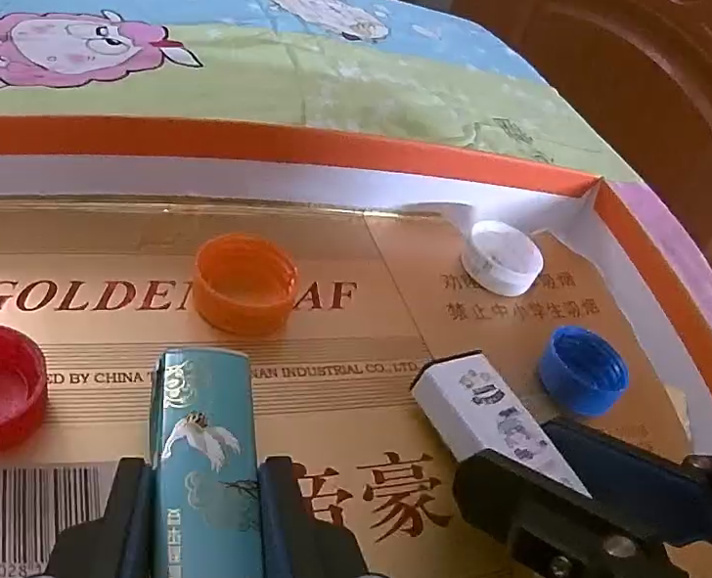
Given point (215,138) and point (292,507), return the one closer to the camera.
Of point (292,507) and point (215,138), the one nearer the lens is point (292,507).
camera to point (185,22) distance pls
The distance between the lens and point (185,22) is 318 millimeters.
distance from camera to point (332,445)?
The distance between the camera and point (332,445) comes out to 146 millimeters.
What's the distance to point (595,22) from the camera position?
Measured from the camera, point (595,22) is 686 millimeters away.
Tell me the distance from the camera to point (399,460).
Looking through the camera, point (399,460) is about 149 millimeters away.
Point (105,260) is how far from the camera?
In camera coordinates, point (105,260) has a depth of 165 millimeters.
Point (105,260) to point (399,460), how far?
Measured point to point, point (105,260) and point (399,460) are 101 millimeters apart.
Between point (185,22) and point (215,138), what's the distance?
The estimated distance from point (215,138) to point (185,22) is 181 millimeters.
